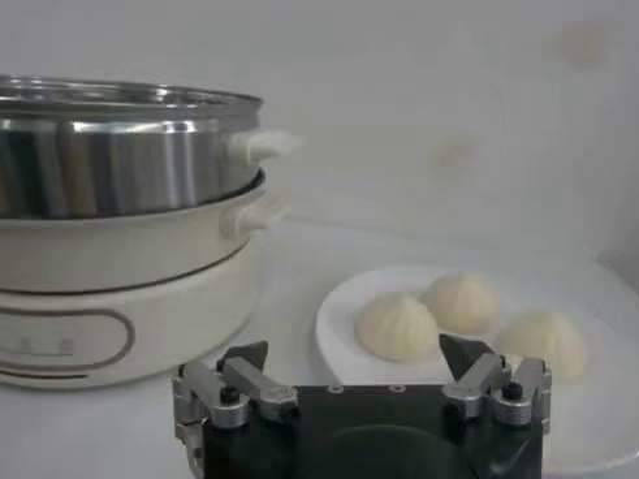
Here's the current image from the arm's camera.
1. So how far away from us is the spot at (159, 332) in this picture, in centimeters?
33.6 centimeters
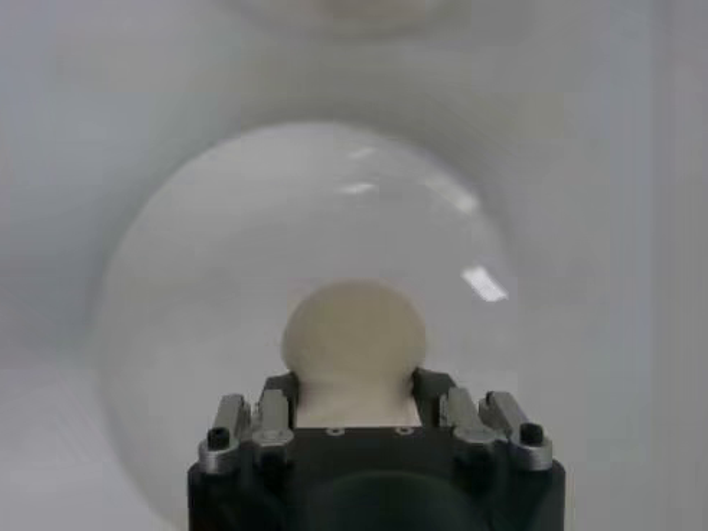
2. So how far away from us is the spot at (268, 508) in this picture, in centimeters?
13.0 centimeters
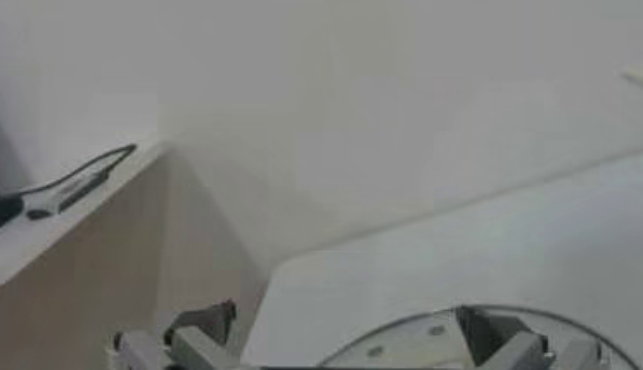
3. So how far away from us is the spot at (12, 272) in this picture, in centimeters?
43.7 centimeters
